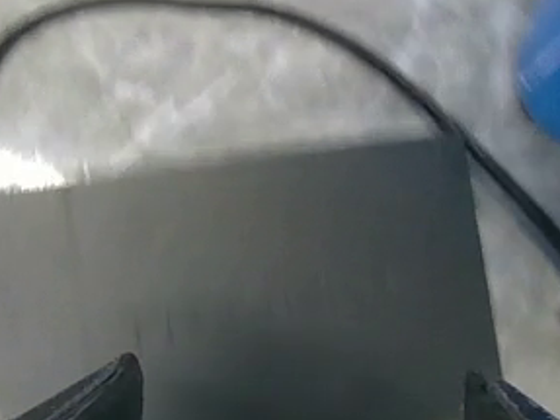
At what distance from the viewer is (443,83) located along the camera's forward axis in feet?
0.924

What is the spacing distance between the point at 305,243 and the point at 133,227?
0.053 meters

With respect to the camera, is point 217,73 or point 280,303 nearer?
point 280,303

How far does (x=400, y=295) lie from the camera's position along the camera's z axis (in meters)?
0.245

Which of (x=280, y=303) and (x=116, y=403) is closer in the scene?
(x=116, y=403)

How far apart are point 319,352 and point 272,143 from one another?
76 millimetres

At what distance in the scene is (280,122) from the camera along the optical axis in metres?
0.272

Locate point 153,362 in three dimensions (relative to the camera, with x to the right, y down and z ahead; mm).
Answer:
(-38, 47, 233)

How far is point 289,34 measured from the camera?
276 millimetres

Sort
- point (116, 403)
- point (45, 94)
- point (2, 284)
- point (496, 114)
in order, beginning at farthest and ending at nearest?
1. point (496, 114)
2. point (45, 94)
3. point (2, 284)
4. point (116, 403)

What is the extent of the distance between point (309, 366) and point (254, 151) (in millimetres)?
78

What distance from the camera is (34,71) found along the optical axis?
0.864 feet

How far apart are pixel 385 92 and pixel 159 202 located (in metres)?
0.093

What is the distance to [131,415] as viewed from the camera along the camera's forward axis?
5.57 inches

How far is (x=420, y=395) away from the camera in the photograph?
242 mm

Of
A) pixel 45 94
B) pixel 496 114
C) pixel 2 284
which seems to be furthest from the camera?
pixel 496 114

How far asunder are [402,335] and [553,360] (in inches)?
2.79

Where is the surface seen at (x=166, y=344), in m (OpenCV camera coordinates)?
(-0.034, 0.042, 0.234)

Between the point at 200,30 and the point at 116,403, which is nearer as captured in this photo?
the point at 116,403

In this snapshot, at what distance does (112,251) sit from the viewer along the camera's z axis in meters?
0.236

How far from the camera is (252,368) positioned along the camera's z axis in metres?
0.236

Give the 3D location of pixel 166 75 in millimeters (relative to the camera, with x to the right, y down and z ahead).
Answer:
(-38, -45, 269)

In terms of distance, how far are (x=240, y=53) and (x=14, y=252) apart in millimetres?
102
